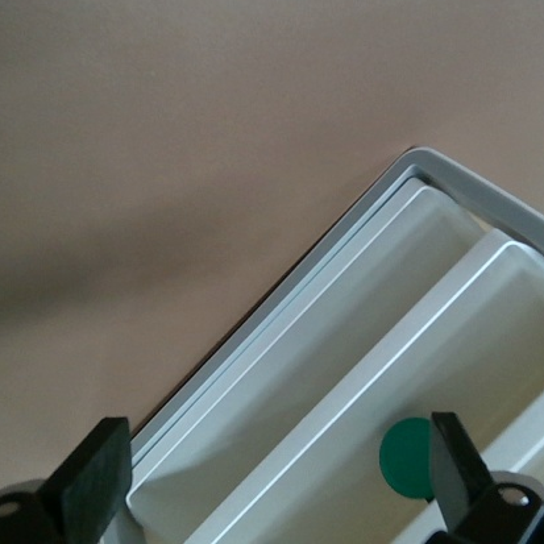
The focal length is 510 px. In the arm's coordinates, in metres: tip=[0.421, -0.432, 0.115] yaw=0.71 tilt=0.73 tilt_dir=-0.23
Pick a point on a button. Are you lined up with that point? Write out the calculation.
Button: at (405, 460)
Where the gripper would land if it went straight down: (175, 228)
Error right in the image ~ 0.067 m
Error up in the image ~ -0.100 m
Image right, in the arm's axes = (cos(yaw), sin(yaw)) = (cos(0.71), sin(0.71)) = (0.758, 0.652)
Image up, in the arm's axes = (-sin(yaw), cos(yaw)) = (-0.652, 0.758)
Move = error right * image right + error up * image up = 0.067 * (0.758, 0.652) + (-0.100) * (-0.652, 0.758) = (0.116, -0.032) m
Target = tip + move = (0.421, -0.432) + (0.116, -0.032) = (0.537, -0.464) m
Length of the move = sqrt(0.116**2 + (-0.032)**2) = 0.120 m
Lined up (within 0.02 m)? 0.120 >= 0.02, so no
